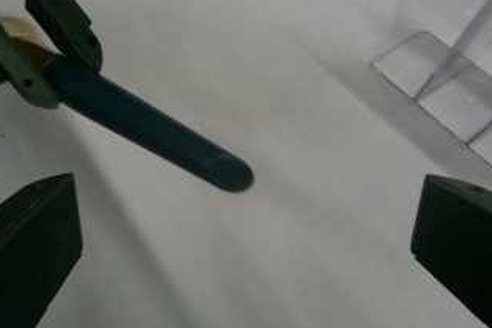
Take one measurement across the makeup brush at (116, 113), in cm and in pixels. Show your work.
True size ≈ 1.6 cm
Endpoints: (108, 126), (130, 93)
Size in the image = sqrt((130 - 108)^2 + (126 - 93)^2) = 40 px
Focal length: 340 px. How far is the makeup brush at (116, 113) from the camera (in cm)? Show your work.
Depth = focal length * true size / size in the image = 340 * 1.6 / 40 = 13.6 cm
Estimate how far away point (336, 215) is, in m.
0.202
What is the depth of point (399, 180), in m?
0.208
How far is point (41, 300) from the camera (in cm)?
7.5
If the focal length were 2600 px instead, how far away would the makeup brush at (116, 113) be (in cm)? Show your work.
Depth = focal length * true size / size in the image = 2600 * 1.6 / 40 = 104.0 cm
